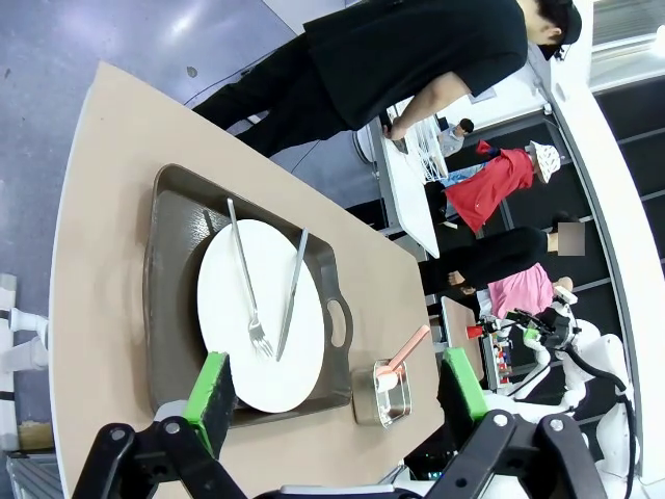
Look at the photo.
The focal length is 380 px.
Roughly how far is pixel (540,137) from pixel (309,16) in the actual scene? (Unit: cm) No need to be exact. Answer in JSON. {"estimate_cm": 313}
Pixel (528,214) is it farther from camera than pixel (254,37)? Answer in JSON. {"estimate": true}
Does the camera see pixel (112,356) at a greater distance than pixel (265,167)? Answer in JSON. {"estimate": false}
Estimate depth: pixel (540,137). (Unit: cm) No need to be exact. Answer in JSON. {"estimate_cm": 411}
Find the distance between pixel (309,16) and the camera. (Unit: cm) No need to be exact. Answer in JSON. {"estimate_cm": 304}
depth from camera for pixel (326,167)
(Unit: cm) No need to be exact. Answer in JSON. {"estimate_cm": 298}
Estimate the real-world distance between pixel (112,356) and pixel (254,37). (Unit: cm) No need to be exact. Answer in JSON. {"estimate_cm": 282}
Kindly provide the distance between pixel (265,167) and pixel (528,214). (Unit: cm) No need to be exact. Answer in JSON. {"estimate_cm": 426}
